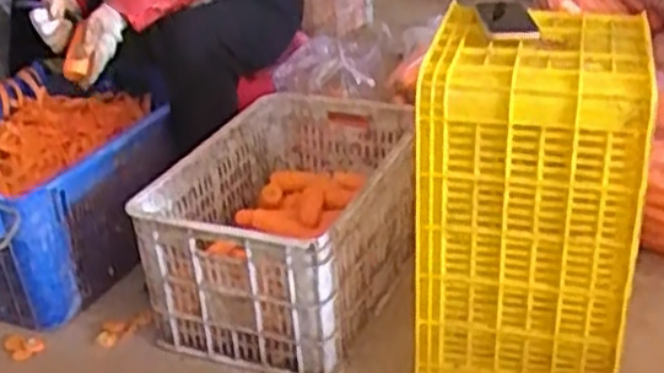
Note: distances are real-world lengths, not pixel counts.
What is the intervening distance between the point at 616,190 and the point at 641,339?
51.4 centimetres

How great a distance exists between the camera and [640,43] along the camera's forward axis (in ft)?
3.965

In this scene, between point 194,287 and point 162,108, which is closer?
point 194,287

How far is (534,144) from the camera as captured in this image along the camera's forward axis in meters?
1.133

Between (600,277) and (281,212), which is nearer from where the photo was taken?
(600,277)

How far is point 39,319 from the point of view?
1.532 metres

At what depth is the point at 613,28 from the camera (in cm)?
126.5

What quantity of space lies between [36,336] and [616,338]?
954 mm

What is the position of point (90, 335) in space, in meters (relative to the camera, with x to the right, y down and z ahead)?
(-0.414, 0.256, 1.515)

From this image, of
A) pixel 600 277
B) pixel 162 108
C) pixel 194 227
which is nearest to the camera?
pixel 600 277

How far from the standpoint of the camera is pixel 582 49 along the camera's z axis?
1.202 metres

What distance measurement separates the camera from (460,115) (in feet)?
3.747

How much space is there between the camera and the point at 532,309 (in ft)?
4.087

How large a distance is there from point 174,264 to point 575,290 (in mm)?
605

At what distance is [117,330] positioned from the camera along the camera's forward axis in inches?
59.18

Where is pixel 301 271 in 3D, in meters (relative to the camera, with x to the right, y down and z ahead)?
(-0.045, 0.125, 1.292)

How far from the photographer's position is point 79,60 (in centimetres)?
159.2

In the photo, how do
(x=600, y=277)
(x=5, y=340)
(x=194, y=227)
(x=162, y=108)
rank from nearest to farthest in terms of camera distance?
1. (x=600, y=277)
2. (x=194, y=227)
3. (x=5, y=340)
4. (x=162, y=108)

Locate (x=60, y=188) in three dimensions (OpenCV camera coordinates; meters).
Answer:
(-0.438, 0.003, 1.431)

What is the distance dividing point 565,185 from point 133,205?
0.647 metres

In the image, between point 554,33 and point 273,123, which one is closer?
point 554,33

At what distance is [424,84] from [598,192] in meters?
0.269

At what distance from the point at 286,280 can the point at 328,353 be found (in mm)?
149
